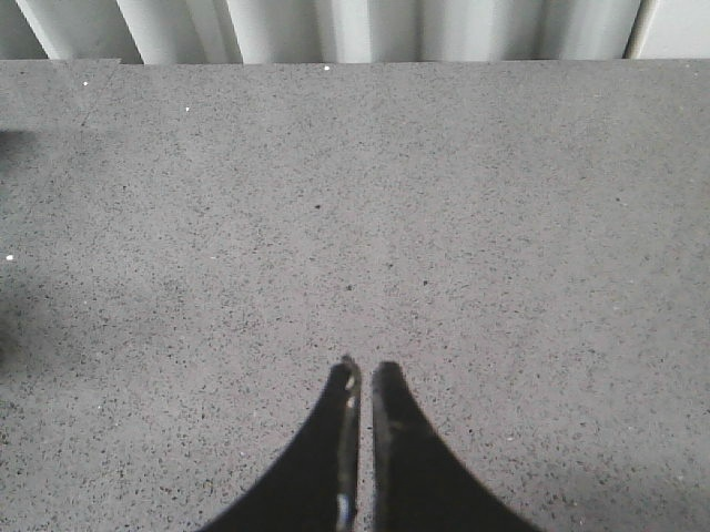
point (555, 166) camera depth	48.7 cm
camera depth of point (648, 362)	37.0 cm
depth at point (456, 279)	42.3 cm
